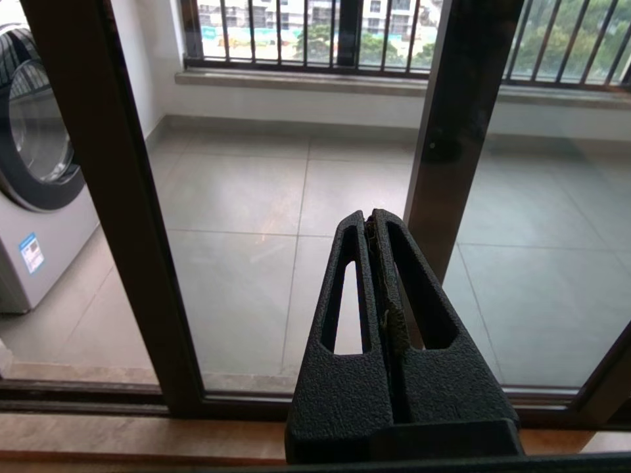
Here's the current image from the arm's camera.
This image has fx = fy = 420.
How far off is the stile at (110, 196) from whoever took this picture in inches? Reply in plain English.

Looks like 24.8 in.

Pixel (105, 379) closer than pixel (510, 157)? (Y/N)

N

Distance of the stile at (110, 196) relative to pixel (141, 171) in inches? Reply in plain English.

2.6 in or so.

From where this photo was taken, how far away is pixel (141, 171) in inches? Reply in plain English.

Depth: 24.1 in.

Say the depth of pixel (580, 205). Answer in inches. Reply in plain English.

Somewhere near 25.4 in.

Pixel (158, 211) is less than 12 in from camera, true? (Y/N)

N

what is distance of pixel (44, 191) to the camera
Answer in inches. Reply in plain English.

It's roughly 47.7 in from the lens.

